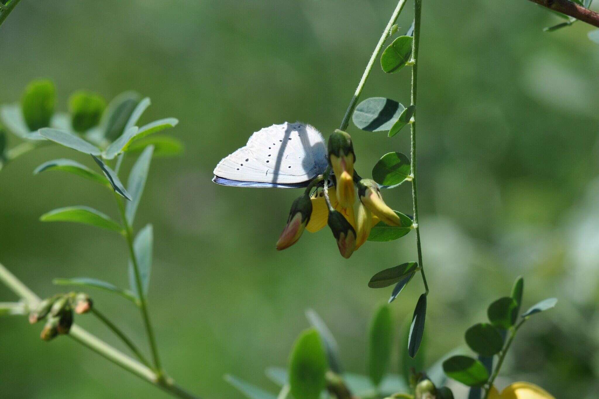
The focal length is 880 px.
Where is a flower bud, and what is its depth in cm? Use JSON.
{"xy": [342, 165], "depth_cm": 11.4}
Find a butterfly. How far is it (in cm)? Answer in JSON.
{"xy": [275, 158], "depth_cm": 11.8}
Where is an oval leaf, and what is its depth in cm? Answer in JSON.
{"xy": [96, 286], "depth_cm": 14.7}
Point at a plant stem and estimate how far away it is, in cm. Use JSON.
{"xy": [139, 288], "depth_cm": 15.2}
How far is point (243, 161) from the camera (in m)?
0.118
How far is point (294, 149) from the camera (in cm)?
11.8
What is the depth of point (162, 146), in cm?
16.4
